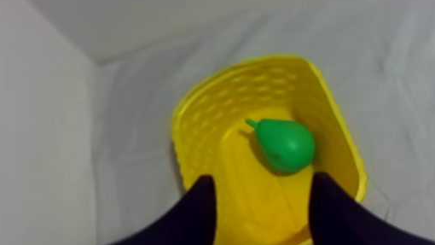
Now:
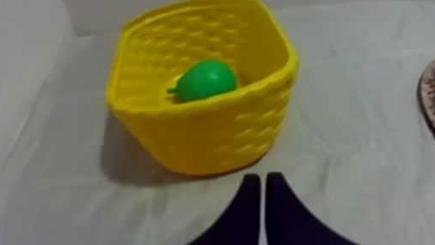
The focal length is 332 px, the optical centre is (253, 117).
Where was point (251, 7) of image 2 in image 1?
[299, 66]
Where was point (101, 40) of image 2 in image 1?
[128, 66]
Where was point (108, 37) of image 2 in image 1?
[134, 60]
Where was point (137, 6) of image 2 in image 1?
[155, 23]
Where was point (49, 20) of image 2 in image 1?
[68, 72]
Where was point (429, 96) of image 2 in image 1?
out of view
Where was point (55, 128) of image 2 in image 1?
[129, 199]
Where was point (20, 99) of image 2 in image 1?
[80, 173]
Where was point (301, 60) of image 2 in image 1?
[350, 82]
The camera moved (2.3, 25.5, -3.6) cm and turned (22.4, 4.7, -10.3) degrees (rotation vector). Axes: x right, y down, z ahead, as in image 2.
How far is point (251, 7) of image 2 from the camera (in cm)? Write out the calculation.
Match in image 1: (299, 66)
Lens distortion: too large to triangulate
Depth by eye ≈ 43.8 cm
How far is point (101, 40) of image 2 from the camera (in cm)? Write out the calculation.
Match in image 1: (128, 66)
Lens distortion: too large to triangulate
Depth by eye ≈ 63.9 cm
